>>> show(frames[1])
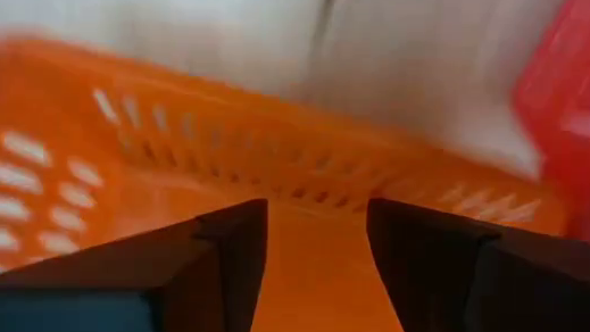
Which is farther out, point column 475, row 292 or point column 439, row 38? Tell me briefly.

Point column 439, row 38.

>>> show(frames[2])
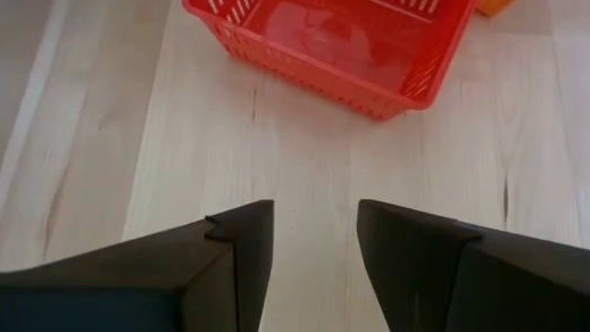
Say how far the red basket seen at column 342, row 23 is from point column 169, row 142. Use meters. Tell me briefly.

Somewhere around 0.156 metres.

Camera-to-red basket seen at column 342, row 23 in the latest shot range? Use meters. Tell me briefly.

About 0.277 metres.

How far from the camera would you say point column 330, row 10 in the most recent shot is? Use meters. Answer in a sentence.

It's 0.281 metres away.

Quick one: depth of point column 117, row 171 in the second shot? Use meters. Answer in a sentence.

Point column 117, row 171 in the second shot sits about 0.248 metres away.

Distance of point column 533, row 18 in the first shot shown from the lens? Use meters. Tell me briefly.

Somewhere near 0.130 metres.

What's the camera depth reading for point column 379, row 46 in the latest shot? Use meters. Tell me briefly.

0.271 metres.

